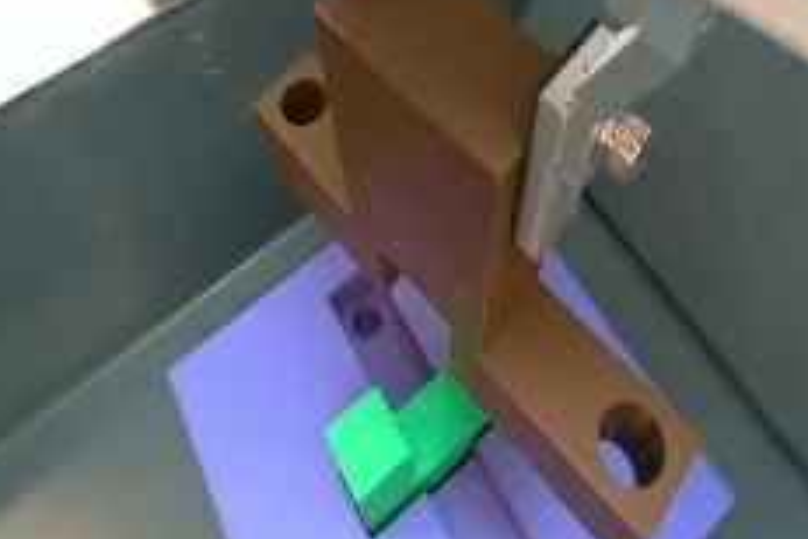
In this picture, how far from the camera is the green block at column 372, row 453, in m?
0.249 metres, roughly.
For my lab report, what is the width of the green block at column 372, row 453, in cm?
That'd be about 3.0 centimetres.
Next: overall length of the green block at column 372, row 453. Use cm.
Roughly 5.6 centimetres at its longest.
